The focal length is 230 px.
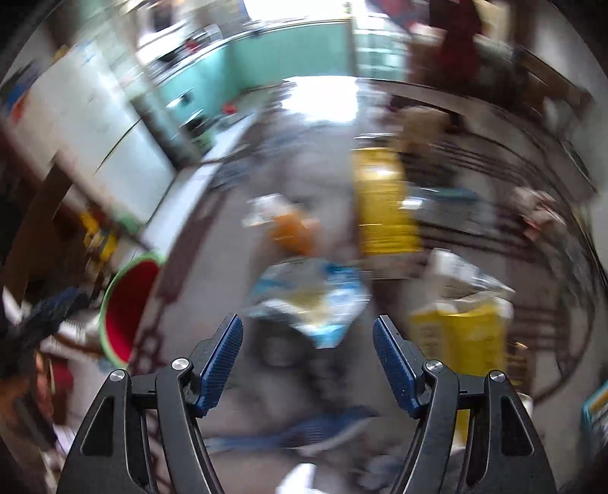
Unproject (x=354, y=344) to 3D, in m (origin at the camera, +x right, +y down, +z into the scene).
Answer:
(0.045, 0.080, 0.201)

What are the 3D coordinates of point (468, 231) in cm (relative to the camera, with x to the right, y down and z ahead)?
(19.2, -2.9, 22.6)

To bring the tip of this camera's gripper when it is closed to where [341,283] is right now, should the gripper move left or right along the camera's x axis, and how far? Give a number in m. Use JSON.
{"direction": "right", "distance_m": 0.033}

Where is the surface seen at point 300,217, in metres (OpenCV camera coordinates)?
(-0.005, -0.039, 0.233)

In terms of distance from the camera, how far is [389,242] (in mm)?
174

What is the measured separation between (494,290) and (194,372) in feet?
0.715

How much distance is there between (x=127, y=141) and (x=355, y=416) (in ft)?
5.943

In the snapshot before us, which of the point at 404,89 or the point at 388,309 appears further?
the point at 404,89

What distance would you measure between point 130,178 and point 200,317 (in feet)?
5.226

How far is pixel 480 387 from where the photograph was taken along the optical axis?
0.058m

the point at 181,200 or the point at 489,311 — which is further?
the point at 181,200

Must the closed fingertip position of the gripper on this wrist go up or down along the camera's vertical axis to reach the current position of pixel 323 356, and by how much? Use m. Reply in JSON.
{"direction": "down", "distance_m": 0.054}

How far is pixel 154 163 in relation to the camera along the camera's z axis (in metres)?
1.404

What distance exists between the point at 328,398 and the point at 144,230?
5.889 feet

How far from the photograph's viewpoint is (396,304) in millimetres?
209

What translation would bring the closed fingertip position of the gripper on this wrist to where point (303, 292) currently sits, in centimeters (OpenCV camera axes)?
(-0.3, -0.2, 9.7)

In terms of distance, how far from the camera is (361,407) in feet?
0.565

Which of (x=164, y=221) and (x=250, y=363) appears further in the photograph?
(x=164, y=221)

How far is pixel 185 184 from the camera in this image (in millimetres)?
1572

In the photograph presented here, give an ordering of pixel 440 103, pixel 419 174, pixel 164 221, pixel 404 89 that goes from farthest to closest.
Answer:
1. pixel 164 221
2. pixel 404 89
3. pixel 440 103
4. pixel 419 174

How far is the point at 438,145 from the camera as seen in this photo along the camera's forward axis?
298 mm

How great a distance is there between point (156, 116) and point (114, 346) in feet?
5.417

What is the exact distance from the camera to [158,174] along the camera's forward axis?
57.88 inches

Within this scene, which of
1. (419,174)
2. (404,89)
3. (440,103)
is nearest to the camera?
(419,174)

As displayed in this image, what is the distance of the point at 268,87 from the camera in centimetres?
217.6

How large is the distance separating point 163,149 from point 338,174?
1.855 metres

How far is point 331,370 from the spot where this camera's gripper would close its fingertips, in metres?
0.095
